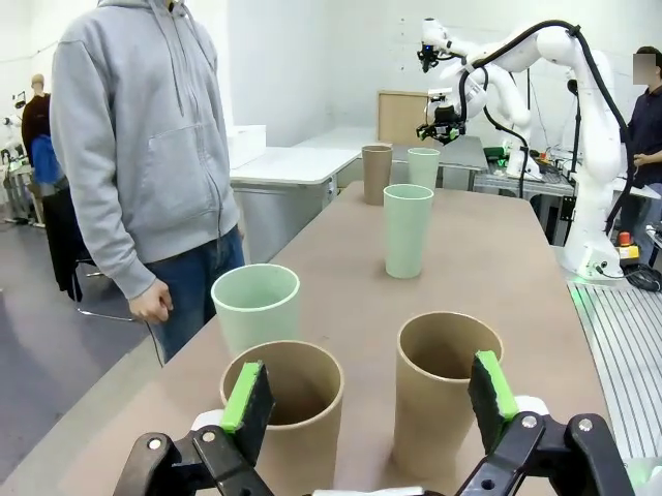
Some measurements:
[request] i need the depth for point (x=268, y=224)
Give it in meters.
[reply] Around 2.550 meters.
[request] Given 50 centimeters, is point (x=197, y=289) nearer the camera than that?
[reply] No.
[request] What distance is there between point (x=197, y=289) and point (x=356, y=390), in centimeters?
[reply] Around 55.7 centimeters.
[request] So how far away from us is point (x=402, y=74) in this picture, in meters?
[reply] Around 3.324 meters.
